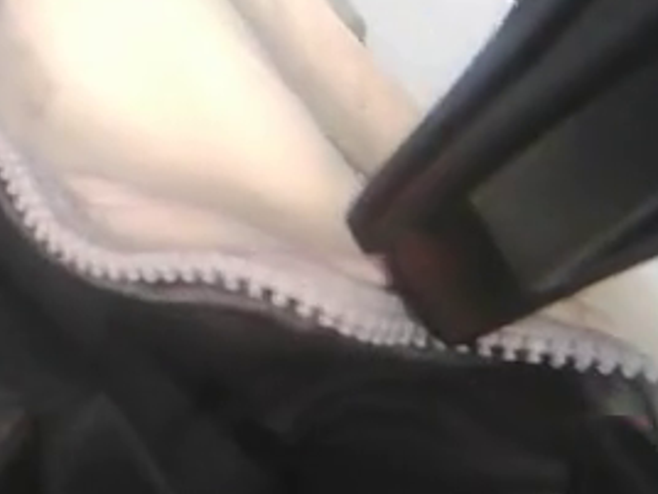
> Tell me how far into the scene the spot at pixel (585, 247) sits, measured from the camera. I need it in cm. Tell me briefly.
Estimated at 16.5 cm.
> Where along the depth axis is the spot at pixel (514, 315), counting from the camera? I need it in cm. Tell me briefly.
16.7 cm.
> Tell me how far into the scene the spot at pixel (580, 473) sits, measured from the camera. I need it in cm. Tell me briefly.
Estimated at 11.7 cm.
